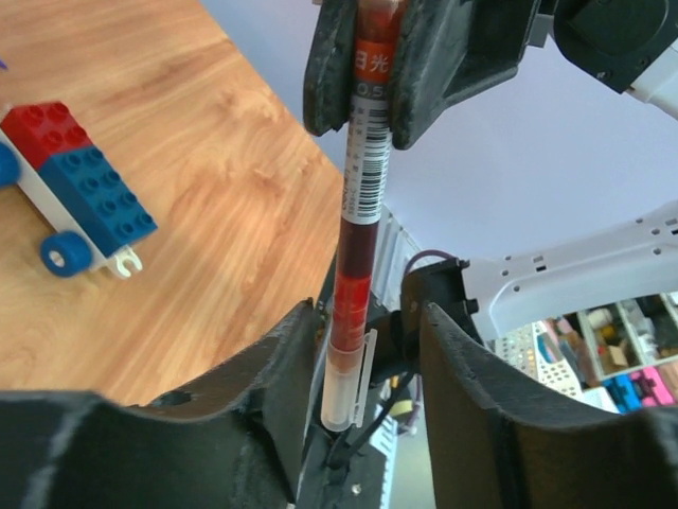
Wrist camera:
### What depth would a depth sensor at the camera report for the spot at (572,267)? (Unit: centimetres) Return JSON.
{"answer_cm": 36.1}

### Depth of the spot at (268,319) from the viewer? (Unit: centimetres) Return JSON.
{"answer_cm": 41.6}

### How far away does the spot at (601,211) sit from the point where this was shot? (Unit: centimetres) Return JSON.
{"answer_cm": 64.5}

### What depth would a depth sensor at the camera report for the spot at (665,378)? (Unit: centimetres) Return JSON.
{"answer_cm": 336.4}

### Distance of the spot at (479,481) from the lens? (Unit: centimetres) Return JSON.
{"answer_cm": 6.6}

